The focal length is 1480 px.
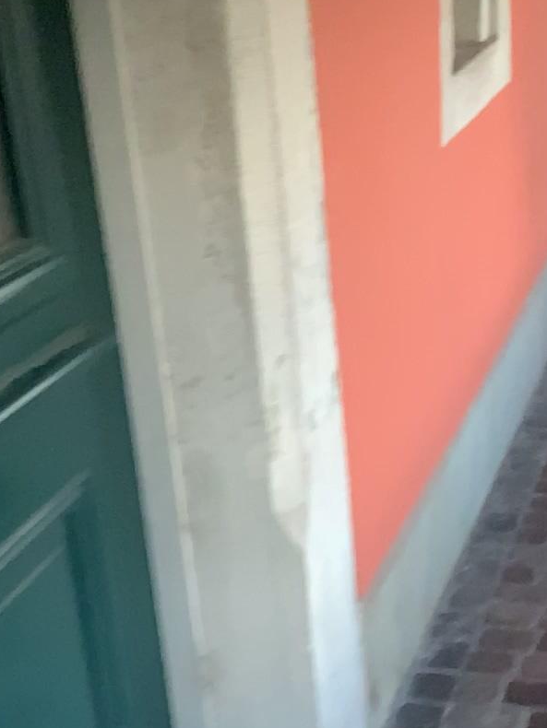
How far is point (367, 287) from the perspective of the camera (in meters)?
2.43

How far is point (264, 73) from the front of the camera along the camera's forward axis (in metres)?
2.00

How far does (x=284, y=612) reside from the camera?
2.18 meters

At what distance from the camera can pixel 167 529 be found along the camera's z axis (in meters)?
2.18

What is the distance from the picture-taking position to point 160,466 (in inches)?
84.7

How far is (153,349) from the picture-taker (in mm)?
2086

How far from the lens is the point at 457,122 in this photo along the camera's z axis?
3152 millimetres

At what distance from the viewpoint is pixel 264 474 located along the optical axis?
2.12 metres

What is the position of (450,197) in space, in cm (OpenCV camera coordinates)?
(37, -34, 305)

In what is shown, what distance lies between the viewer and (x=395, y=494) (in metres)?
2.61
